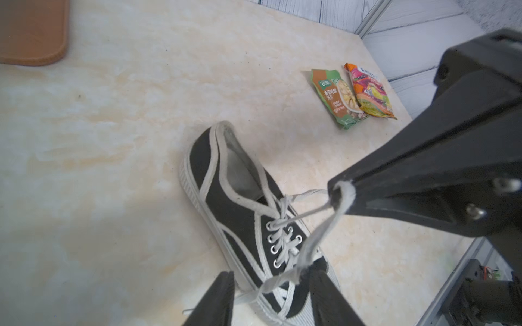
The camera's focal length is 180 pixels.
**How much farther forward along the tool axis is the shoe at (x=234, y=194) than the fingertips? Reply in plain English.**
Projected onto the approach axis, the distance from the fingertips to the shoe at (x=234, y=194) comes to 7.4 centimetres.

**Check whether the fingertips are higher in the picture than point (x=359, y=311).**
Yes.

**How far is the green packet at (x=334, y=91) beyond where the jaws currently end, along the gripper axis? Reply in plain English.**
Looking down the gripper's axis, the fingertips are behind the green packet at (x=334, y=91) by 38.3 centimetres.

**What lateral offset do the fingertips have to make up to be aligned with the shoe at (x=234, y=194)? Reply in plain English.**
In the left-right direction, the shoe at (x=234, y=194) is displaced from the claw by 2.9 centimetres to the left.

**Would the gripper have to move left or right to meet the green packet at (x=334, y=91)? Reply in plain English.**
To bring the tool in line with the green packet at (x=334, y=91), nudge it right.

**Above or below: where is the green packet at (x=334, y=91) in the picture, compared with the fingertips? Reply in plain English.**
In the picture, the green packet at (x=334, y=91) is above the fingertips.

